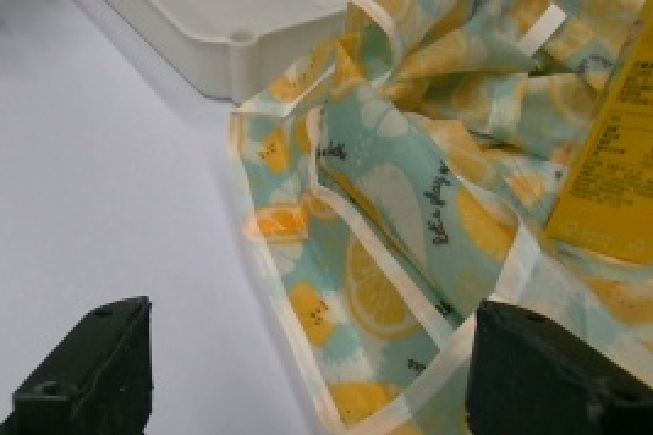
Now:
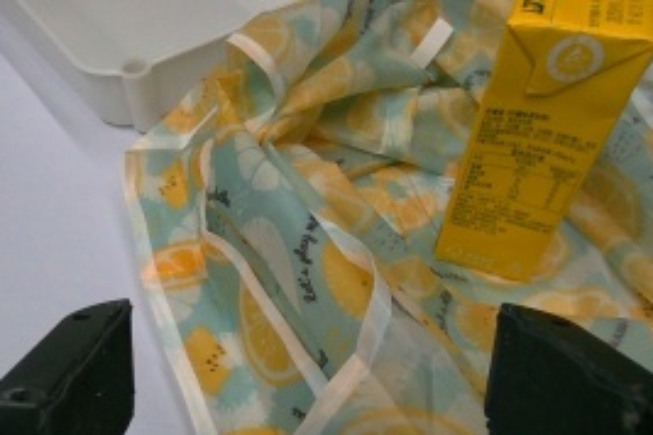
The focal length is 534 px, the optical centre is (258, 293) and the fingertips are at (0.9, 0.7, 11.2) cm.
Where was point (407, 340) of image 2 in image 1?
[558, 278]
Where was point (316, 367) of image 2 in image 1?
[439, 316]
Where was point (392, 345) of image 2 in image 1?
[541, 283]
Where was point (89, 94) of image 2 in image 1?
[190, 66]
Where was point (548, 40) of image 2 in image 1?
out of view
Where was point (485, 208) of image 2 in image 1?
[613, 178]
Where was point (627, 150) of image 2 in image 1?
out of view
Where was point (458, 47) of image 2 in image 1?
[572, 33]
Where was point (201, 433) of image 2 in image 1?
[309, 380]
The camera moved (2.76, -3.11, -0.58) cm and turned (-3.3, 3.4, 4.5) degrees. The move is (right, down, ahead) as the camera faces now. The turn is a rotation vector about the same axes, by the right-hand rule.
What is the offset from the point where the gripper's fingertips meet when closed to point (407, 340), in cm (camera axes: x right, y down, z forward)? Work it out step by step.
Match in image 1: (558, 278)
Lens distortion: small
With the camera's turn undone = (558, 278) rotated by (3.3, -3.4, -4.5) degrees = (516, 226)
Shift in y = 226 - 340 = -114 px
Pixels from centre = 226 - 293 = -67 px
Depth = (focal length * move down - pixels from centre * move ahead) / shift = (534 * (-3.11) - (-67) * (-0.58)) / (-114) = (-1660.74 - 38.86) / (-114) = -1699.6 / (-114) = 14.9 cm
Right of the camera = (x - centre x) * depth / focal length = (407 - 258) * 14.9 / 534 = 4.2 cm
Down from the camera = (y - centre y) * depth / focal length = (340 - 293) * 14.9 / 534 = 1.3 cm
From the fingertips = (right, down, depth) - fingertips = (4.2, 1.3, 14.9) - (0.9, 0.7, 11.2) = (3.3, 0.6, 3.7) cm
Between the fingers? no
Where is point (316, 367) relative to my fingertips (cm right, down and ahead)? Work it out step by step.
Match in image 1: (439, 316)
Lens distortion: small
With the camera's turn undone = (439, 316) rotated by (3.3, -3.4, -4.5) degrees = (404, 272)
Shift in y = 272 - 367 = -95 px
Pixels from centre = 272 - 293 = -21 px
Depth = (focal length * move down - pixels from centre * move ahead) / shift = (534 * (-3.11) - (-21) * (-0.58)) / (-95) = (-1660.74 - 12.18) / (-95) = -1672.92 / (-95) = 17.6 cm
Right of the camera = (x - centre x) * depth / focal length = (316 - 258) * 17.6 / 534 = 1.9 cm
Down from the camera = (y - centre y) * depth / focal length = (367 - 293) * 17.6 / 534 = 2.4 cm
From the fingertips = (right, down, depth) - fingertips = (1.9, 2.4, 17.6) - (0.9, 0.7, 11.2) = (1.0, 1.7, 6.4) cm
Between the fingers? no
